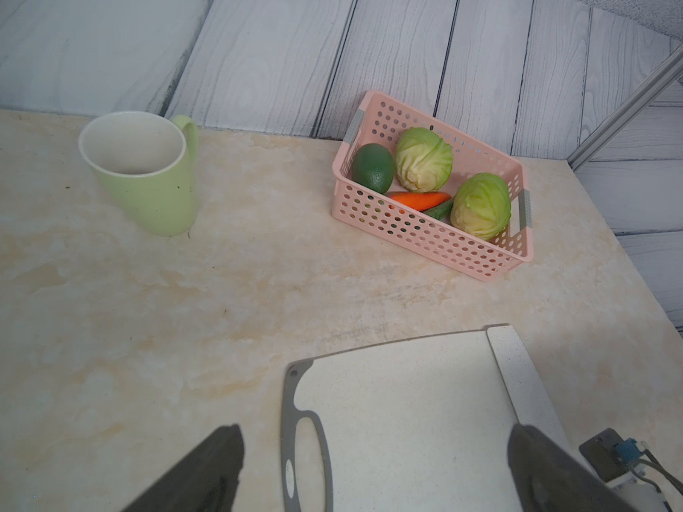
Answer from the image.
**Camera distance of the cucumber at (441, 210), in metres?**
0.461 m

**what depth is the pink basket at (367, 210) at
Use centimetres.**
38.2 cm

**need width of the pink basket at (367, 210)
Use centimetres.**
20.6 cm

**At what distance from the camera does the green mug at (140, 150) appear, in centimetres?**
29.2 cm

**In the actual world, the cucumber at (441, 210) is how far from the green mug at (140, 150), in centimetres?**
39.2 cm

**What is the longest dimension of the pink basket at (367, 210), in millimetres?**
292 mm

